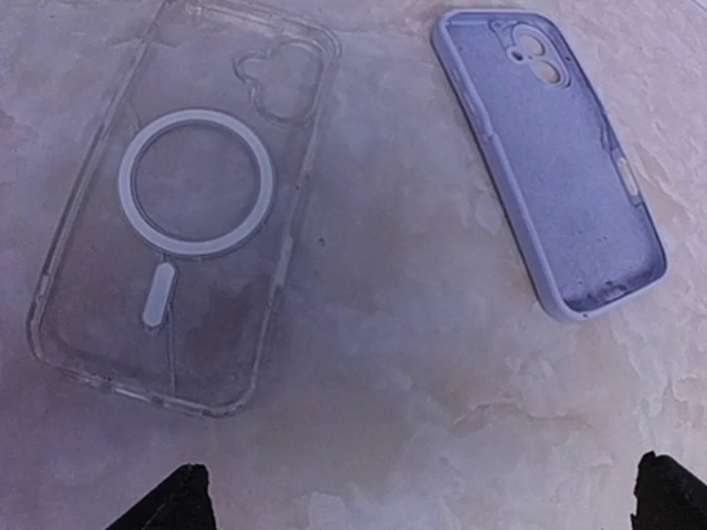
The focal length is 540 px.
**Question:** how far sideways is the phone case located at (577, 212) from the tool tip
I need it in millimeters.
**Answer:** 70 mm right

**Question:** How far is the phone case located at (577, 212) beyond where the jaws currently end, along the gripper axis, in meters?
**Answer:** 0.149 m

